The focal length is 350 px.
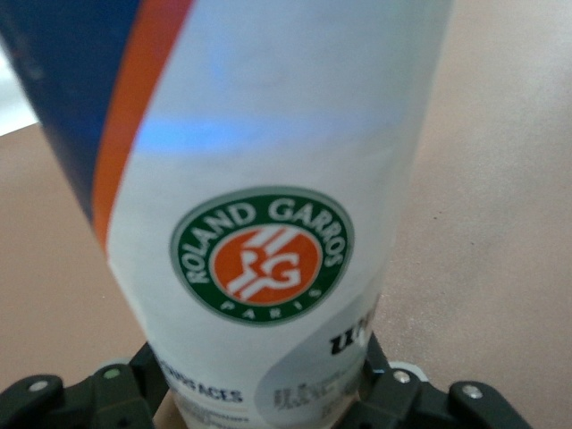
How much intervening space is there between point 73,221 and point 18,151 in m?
0.138

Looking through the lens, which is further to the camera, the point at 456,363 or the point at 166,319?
the point at 456,363

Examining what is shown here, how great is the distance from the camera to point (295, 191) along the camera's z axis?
5.8 centimetres

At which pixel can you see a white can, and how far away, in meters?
(269,197), 0.058 meters

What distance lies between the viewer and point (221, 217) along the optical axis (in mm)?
59

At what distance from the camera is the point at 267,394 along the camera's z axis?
0.090 m

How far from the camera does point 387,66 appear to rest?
53 millimetres

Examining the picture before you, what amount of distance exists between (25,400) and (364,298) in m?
0.097

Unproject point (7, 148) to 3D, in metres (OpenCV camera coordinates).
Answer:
(-0.267, -0.066, 0.326)

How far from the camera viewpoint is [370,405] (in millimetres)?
90

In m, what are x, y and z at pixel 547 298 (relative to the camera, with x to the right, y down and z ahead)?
(0.138, 0.043, 0.184)

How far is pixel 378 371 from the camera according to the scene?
118 millimetres

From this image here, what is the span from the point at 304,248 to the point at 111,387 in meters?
0.081

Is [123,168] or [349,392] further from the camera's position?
[349,392]

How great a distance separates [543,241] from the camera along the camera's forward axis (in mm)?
212

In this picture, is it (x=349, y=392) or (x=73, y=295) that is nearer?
(x=349, y=392)

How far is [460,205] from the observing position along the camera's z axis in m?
0.239

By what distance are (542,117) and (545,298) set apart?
0.704 feet
